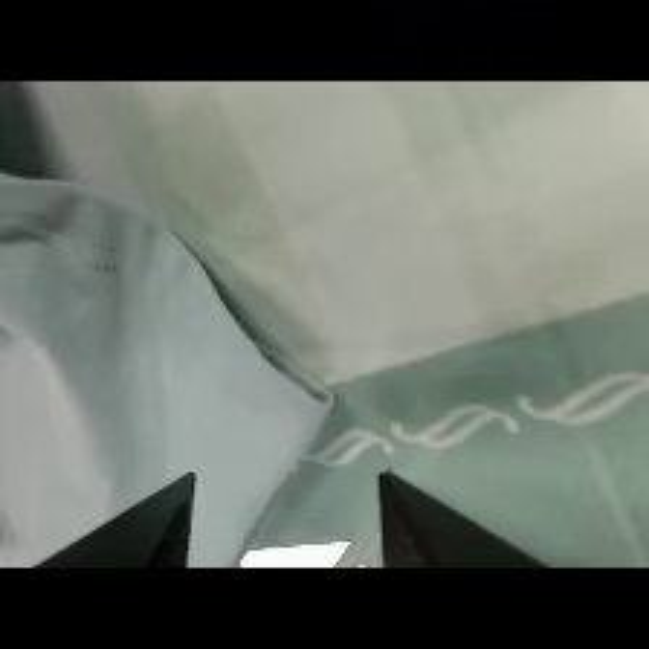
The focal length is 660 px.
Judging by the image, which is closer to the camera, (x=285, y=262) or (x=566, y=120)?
(x=566, y=120)

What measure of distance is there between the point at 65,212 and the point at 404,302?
0.117m

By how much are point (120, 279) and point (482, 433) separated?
0.124 m

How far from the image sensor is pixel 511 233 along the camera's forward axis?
14.8cm

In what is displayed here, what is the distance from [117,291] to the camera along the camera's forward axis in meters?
0.223

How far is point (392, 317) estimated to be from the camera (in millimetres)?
172

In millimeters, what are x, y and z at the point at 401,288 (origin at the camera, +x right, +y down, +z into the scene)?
(30, -18, 167)

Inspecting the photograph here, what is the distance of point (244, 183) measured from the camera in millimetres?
179

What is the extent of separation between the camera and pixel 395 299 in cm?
17.0

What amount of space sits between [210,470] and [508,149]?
149 mm

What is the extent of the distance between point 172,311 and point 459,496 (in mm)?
105

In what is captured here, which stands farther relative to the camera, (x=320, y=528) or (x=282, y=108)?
(x=320, y=528)

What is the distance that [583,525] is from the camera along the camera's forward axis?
0.168 metres

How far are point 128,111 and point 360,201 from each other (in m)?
0.074

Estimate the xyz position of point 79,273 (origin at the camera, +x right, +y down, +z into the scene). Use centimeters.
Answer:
(-6.9, -3.0, 22.7)

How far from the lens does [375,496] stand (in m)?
0.205

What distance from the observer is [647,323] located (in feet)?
0.465

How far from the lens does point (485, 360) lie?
0.166m

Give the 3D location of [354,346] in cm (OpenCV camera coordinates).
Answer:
(2.0, -0.4, 18.5)

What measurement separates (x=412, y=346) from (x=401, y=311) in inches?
0.42

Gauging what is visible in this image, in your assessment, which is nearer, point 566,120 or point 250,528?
point 566,120
